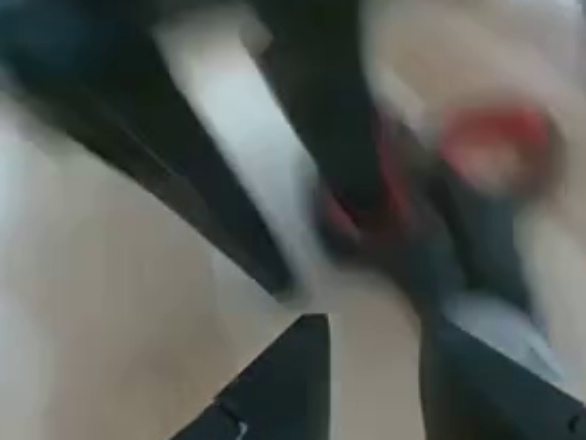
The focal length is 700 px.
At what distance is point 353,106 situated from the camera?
188mm

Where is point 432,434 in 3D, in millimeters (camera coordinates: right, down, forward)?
(19, 30, 96)

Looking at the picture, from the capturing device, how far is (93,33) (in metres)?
0.157

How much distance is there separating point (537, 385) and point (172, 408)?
0.295ft

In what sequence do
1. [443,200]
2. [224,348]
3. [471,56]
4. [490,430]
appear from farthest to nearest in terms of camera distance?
[471,56] → [443,200] → [224,348] → [490,430]

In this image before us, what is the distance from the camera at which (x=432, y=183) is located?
0.625 ft

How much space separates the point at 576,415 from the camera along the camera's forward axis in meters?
0.072

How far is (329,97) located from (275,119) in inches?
2.26

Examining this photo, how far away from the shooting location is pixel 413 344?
14.9 cm

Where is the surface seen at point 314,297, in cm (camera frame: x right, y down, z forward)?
(0.5, 1.9, 16.7)

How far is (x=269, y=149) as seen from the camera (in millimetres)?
228

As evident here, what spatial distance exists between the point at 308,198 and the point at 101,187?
0.074 m

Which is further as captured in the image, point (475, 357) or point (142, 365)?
point (142, 365)

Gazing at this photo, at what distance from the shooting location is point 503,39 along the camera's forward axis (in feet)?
0.836

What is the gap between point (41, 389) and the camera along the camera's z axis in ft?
0.531

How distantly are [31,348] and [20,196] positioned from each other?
0.263 feet

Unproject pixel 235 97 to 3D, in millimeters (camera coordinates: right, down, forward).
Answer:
(-22, -46, 264)

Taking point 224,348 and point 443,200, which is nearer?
point 224,348

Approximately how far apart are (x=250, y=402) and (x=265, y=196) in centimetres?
13.4

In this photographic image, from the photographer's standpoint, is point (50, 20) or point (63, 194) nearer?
point (50, 20)

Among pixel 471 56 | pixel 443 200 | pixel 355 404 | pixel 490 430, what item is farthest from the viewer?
pixel 471 56

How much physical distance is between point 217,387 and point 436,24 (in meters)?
0.186

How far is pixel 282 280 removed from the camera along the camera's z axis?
0.566ft
